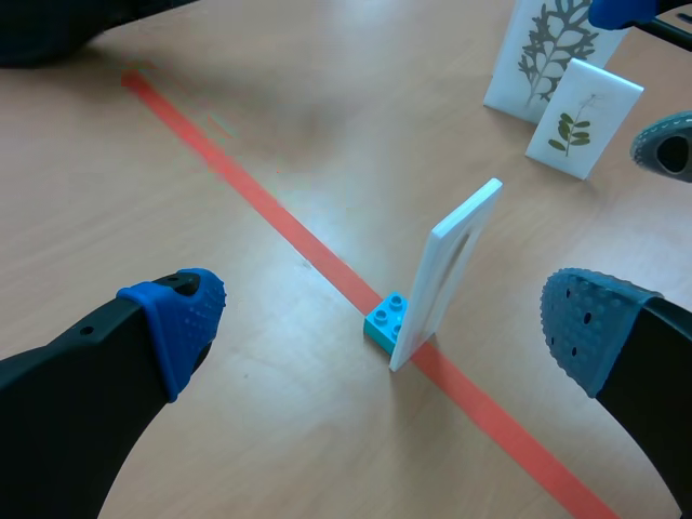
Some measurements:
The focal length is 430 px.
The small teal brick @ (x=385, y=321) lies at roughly 28.0 centimetres from the camera.
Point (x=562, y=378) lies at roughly 28.7 centimetres from the camera.
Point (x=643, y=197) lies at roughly 38.9 centimetres from the camera.
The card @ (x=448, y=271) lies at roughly 21.9 centimetres from the camera.
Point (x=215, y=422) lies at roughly 26.0 centimetres from the camera.
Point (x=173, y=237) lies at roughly 33.1 centimetres from the camera.
